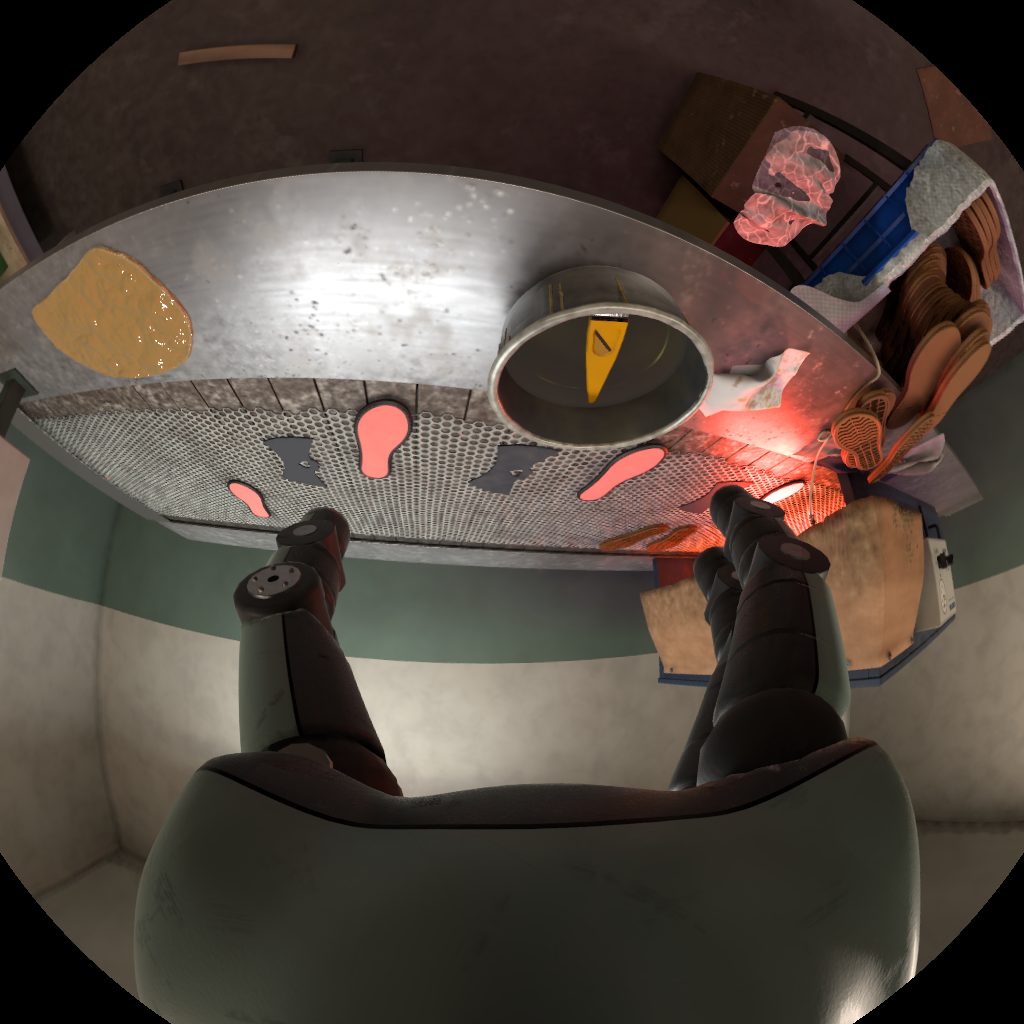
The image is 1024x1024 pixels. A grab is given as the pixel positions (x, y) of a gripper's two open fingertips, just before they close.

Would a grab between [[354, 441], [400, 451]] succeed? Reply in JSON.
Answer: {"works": true}

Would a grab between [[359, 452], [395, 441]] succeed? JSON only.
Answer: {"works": false, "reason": "too_narrow"}

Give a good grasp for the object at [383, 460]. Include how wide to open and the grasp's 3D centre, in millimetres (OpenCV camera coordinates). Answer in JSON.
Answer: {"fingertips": [[350, 436], [403, 447]], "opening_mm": 85, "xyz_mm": [-207, -107, 536]}

